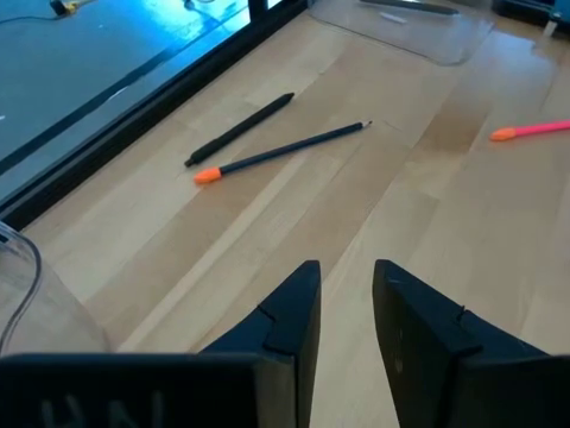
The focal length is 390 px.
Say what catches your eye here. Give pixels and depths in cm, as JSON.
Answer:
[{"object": "orange-tipped pencil", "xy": [284, 151], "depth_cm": 37.7}, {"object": "black pen", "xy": [238, 128], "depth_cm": 39.6}, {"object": "crayon", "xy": [567, 125], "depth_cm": 38.0}]

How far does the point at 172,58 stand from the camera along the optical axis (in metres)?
2.098

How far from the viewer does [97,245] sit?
12.83 inches

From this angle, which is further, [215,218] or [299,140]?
[299,140]

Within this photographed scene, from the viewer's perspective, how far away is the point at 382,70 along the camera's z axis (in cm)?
45.5

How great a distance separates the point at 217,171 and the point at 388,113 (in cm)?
19.4

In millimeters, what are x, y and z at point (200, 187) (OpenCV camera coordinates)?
(-77, -24, 359)

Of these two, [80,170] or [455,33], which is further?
[455,33]

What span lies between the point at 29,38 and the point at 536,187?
9.019 feet

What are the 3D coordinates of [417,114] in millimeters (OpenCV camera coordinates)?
(143, -107, 406)

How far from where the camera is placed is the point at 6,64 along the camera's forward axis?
2122 mm

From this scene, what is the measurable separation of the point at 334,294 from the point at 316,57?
1.038 ft

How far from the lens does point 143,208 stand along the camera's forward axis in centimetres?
34.7

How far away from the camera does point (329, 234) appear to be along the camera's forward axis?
321mm

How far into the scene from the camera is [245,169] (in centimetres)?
36.9

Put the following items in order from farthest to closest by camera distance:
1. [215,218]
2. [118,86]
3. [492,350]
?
[118,86]
[215,218]
[492,350]

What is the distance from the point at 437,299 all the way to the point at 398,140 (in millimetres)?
329

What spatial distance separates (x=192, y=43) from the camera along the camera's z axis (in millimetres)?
2181
